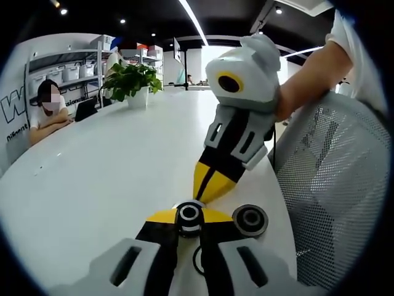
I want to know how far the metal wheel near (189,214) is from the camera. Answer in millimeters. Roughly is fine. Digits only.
125

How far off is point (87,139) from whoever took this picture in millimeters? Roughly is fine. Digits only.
344

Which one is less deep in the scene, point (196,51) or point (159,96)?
point (159,96)

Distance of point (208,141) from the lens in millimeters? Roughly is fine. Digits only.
165

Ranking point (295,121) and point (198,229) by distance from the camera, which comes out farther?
point (295,121)

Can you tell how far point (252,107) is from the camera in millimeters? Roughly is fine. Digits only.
130

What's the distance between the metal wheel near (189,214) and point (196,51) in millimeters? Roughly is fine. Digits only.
6075

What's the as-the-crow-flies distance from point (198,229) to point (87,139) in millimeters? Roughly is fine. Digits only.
464

